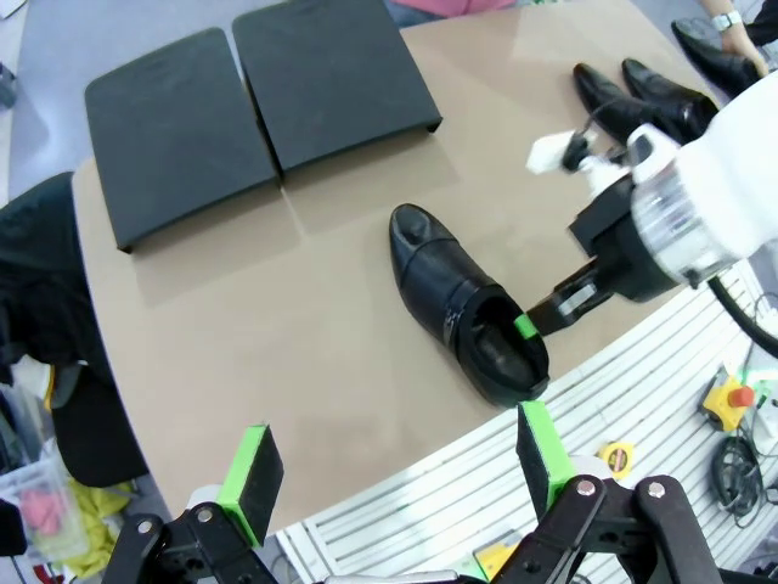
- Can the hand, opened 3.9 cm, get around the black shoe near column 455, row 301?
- nope
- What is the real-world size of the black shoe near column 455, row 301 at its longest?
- around 25.6 cm
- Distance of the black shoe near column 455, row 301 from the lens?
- around 45.6 cm
